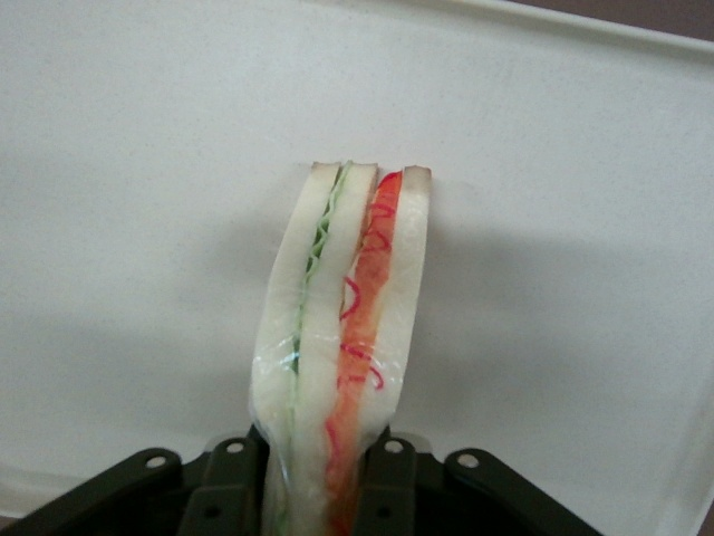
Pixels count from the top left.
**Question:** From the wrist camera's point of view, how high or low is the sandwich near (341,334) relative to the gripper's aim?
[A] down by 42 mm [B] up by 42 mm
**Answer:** [B] up by 42 mm

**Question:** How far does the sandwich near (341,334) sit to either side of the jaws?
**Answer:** right by 7 mm

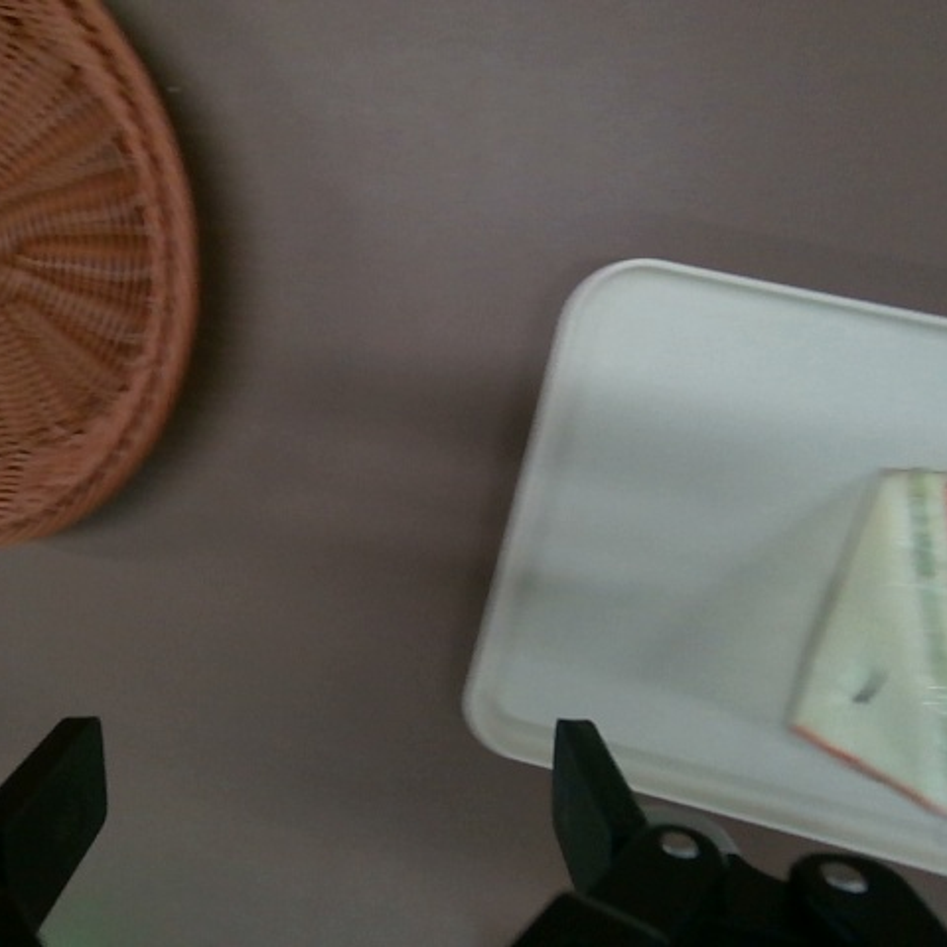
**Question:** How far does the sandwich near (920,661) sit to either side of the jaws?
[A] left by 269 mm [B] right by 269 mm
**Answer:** [B] right by 269 mm

